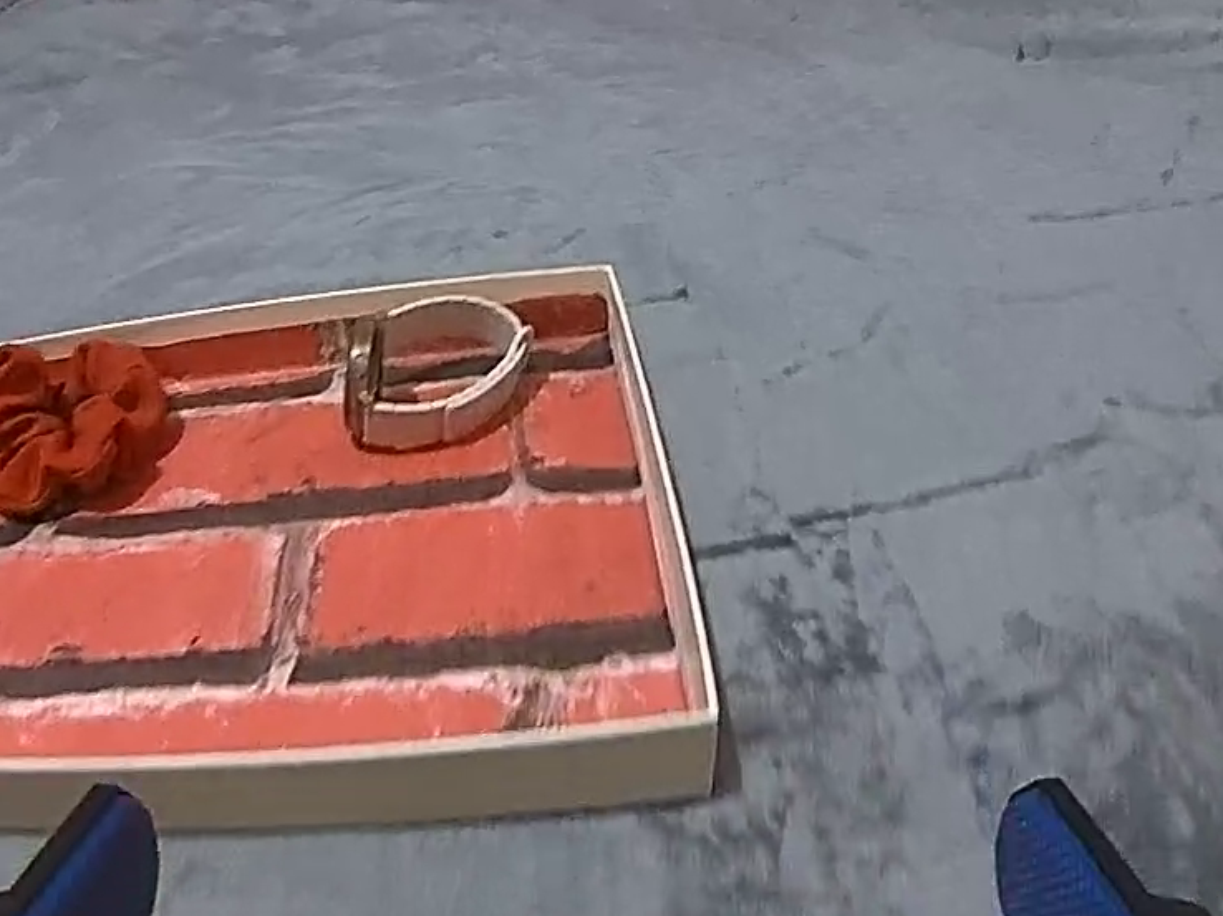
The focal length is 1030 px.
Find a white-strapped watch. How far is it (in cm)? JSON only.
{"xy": [378, 338], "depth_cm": 38.5}
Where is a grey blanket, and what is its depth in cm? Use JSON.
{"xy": [1207, 368], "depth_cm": 37.1}
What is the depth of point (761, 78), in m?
0.698
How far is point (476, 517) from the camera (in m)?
0.351
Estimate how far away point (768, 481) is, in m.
0.362
